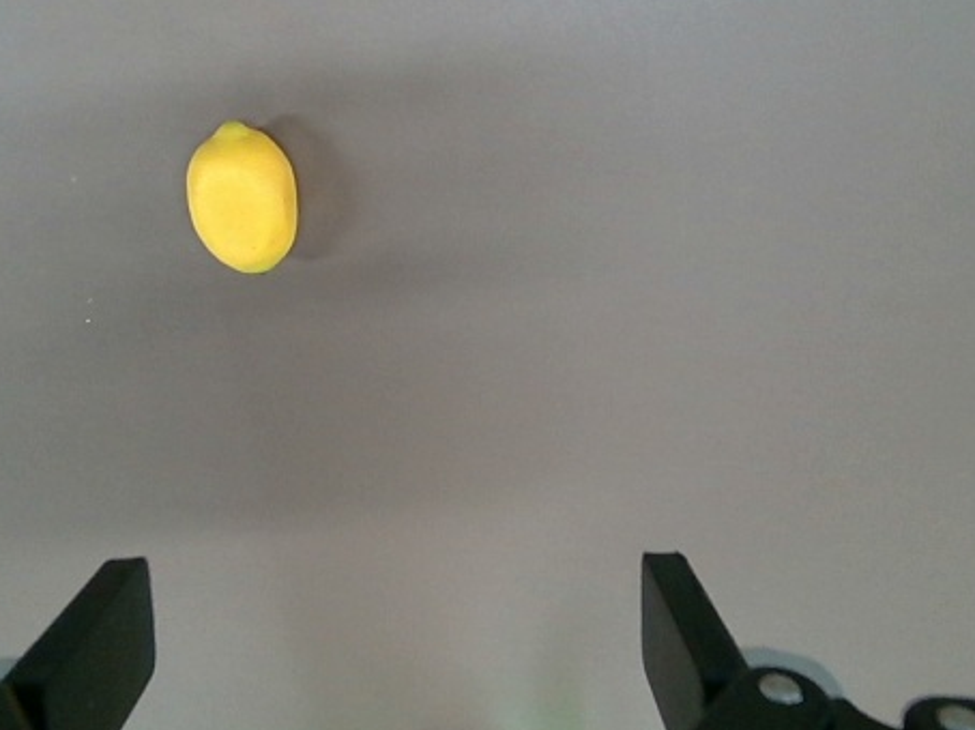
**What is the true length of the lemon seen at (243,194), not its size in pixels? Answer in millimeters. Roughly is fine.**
about 88 millimeters

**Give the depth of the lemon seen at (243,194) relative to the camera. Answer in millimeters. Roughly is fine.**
about 478 millimeters

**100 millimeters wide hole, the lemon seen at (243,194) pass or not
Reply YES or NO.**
YES

